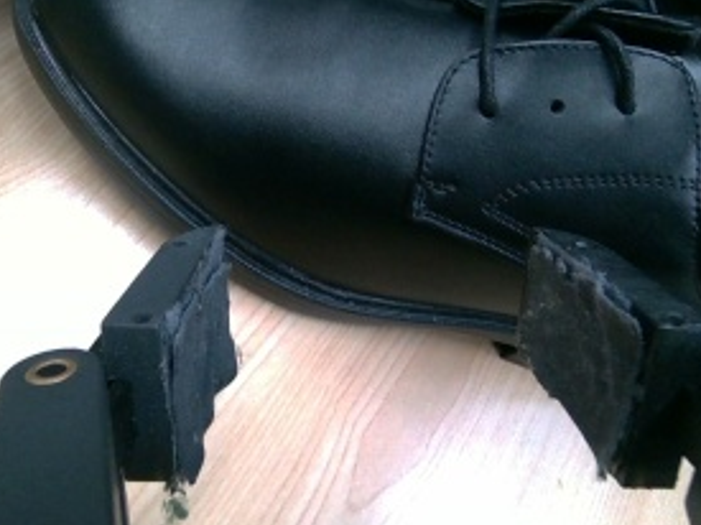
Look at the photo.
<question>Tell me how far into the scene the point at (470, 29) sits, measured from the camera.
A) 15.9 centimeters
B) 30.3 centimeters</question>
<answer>A</answer>
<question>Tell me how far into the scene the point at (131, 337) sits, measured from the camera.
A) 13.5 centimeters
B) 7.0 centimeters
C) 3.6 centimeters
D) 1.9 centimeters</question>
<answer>B</answer>
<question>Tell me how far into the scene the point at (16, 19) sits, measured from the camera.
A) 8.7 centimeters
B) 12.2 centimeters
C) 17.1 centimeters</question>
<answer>C</answer>
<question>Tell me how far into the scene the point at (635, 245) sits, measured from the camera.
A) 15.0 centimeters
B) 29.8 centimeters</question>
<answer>A</answer>
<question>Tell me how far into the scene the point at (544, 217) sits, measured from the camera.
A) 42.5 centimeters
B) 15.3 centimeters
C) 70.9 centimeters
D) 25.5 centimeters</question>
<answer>B</answer>
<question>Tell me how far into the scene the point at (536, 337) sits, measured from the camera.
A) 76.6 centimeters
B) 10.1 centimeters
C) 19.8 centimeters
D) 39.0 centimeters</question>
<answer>B</answer>
